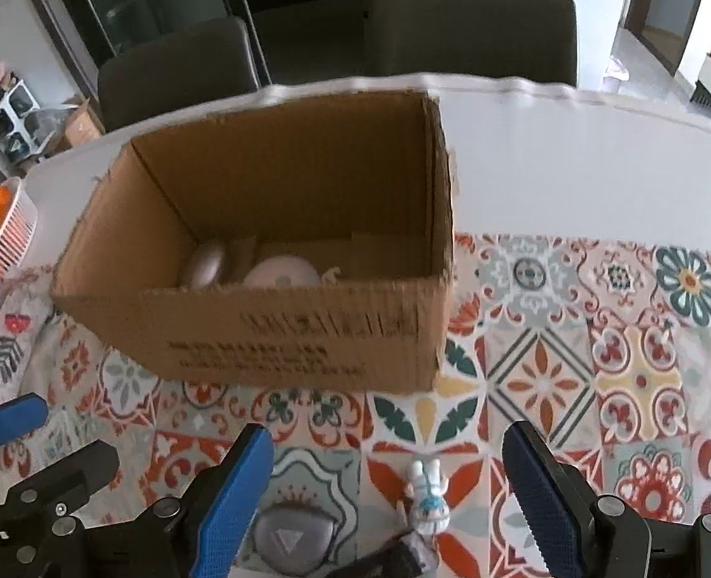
(1) Find the distance between the open cardboard box @ x=280, y=334 and the camera. Report lengths in m. Format: JSON
Solution: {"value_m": 0.198}
(2) What's the range from the camera to the grey rounded case @ x=292, y=536? Report lengths in m. Format: JSON
Solution: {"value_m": 0.216}
(3) Of point x=547, y=240 and the white figurine @ x=427, y=498, is the latter farther from the camera? Format: JSON
Solution: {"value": false}
(4) Who's farther from the camera here, point x=205, y=250 or point x=378, y=28? Format: JSON
Solution: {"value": "point x=378, y=28"}
(5) What's the distance from my viewpoint to point x=449, y=18? Report lengths in m. Format: JSON
Solution: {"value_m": 0.555}
(6) In the actual world, the grey rounded case @ x=292, y=536 is how far from the open cardboard box @ x=280, y=334? Report lengths in m. Format: JSON
Solution: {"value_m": 0.139}
